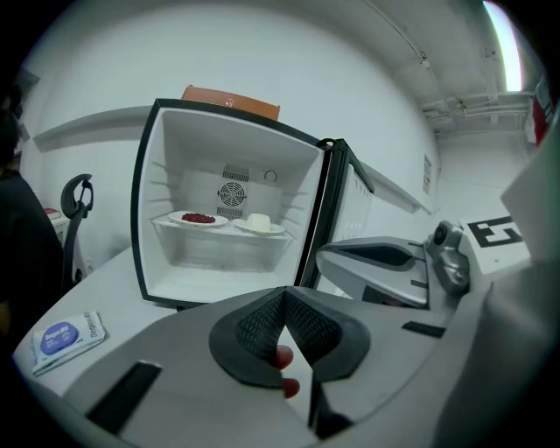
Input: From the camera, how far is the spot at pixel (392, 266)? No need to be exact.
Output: 9 cm or so.
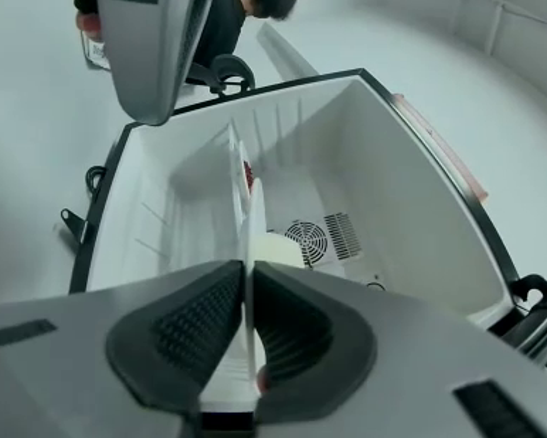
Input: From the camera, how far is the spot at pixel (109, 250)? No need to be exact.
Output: 24 cm or so.
